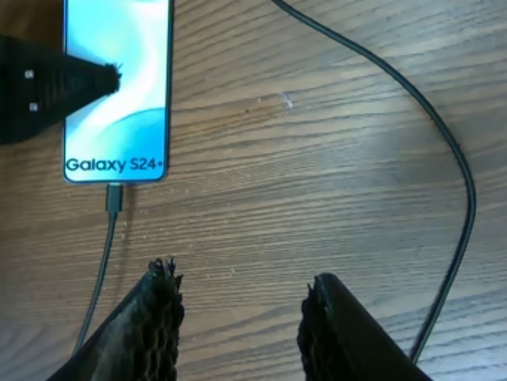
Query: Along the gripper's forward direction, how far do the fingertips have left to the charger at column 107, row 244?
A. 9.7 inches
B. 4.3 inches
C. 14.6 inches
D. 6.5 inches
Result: A
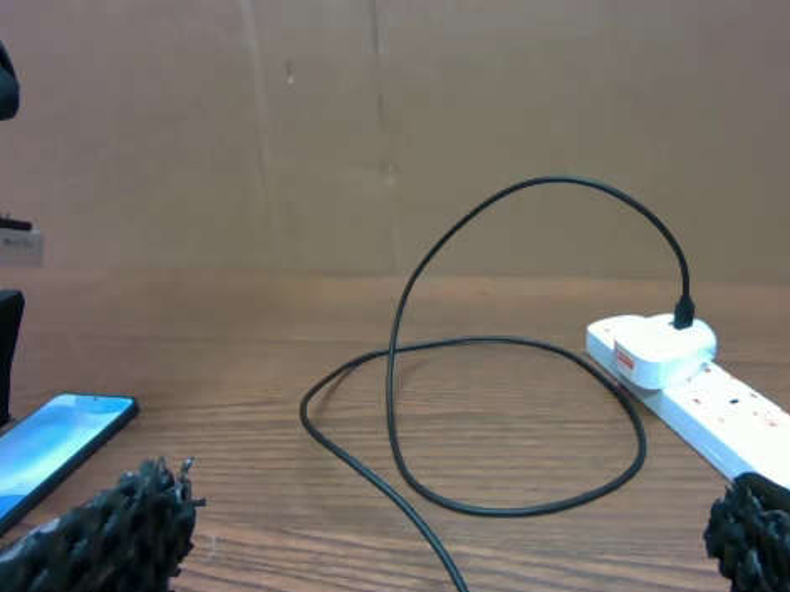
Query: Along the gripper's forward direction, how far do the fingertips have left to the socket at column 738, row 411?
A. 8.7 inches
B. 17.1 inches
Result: A
